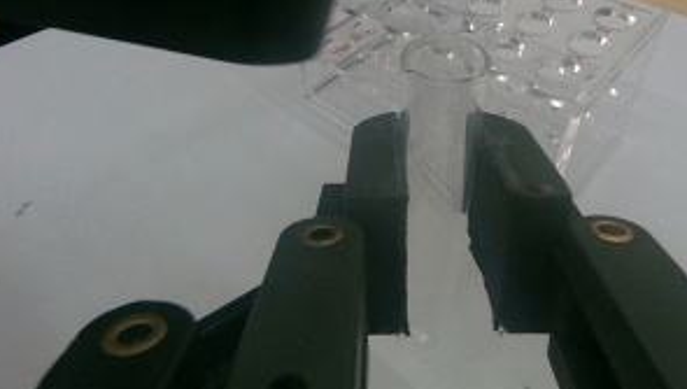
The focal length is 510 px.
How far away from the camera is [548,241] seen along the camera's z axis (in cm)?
7.6

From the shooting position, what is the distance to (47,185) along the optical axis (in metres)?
0.261

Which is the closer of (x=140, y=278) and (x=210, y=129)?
(x=140, y=278)

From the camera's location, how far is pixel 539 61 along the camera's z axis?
0.182m

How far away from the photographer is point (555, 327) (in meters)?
0.080

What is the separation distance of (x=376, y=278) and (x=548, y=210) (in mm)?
29

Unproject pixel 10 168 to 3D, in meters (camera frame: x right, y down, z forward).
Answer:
(-0.165, -0.013, 0.270)

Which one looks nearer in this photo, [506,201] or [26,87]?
[506,201]

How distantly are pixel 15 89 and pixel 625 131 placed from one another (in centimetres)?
34.6

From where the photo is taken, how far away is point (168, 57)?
0.326 meters

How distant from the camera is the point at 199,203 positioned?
0.244 m

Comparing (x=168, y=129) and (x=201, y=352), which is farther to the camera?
(x=168, y=129)

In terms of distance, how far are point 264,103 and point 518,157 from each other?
0.731ft

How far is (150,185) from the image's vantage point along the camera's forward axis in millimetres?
255

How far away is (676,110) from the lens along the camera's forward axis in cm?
25.5

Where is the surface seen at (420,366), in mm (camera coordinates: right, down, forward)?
(28, 62, 184)

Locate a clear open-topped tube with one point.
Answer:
(443, 78)

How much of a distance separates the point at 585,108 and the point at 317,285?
0.136 meters
